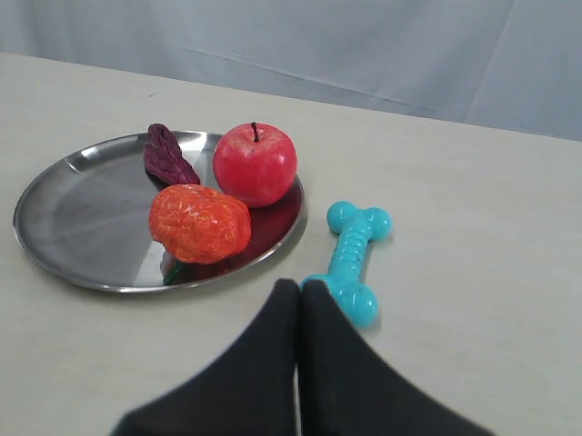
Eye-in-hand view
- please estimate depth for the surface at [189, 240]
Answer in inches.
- ~13.1 in
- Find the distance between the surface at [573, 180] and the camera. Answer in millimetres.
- ~535 mm
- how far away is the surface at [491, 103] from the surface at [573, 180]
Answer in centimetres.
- ~53.2 cm
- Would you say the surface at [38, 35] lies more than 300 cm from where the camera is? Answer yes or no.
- No
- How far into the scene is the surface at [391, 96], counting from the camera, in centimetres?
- ~107.3 cm
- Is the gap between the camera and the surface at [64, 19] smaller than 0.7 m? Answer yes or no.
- No
